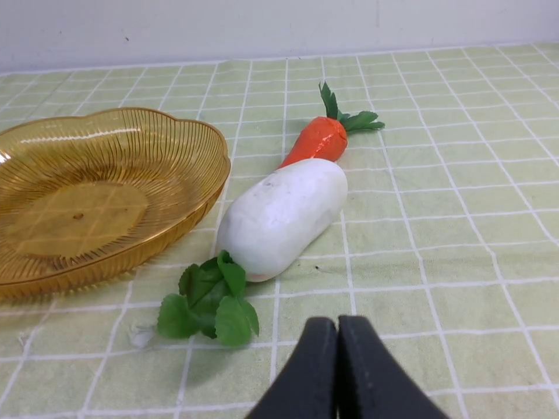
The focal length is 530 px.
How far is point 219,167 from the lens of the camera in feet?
1.40

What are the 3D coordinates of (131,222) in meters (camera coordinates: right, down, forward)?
(-0.115, 0.010, 0.426)

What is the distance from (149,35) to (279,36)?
0.18 meters

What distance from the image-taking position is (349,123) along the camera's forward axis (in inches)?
20.33

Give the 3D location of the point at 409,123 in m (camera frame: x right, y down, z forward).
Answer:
(0.133, -0.088, 0.535)

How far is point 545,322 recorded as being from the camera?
0.974 ft

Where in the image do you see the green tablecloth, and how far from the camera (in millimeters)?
[459,262], 347 millimeters

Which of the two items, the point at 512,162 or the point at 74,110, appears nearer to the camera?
the point at 512,162

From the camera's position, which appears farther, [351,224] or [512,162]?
[512,162]

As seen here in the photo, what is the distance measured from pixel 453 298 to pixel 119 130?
340 millimetres

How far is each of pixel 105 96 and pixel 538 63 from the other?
0.54m

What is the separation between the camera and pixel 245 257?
31.8 centimetres

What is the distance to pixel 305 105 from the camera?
599mm

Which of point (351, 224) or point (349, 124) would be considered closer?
point (351, 224)

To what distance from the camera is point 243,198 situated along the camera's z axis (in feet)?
1.12

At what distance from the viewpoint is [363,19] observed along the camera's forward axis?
2.363 feet

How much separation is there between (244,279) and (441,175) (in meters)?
0.23

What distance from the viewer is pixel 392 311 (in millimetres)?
317
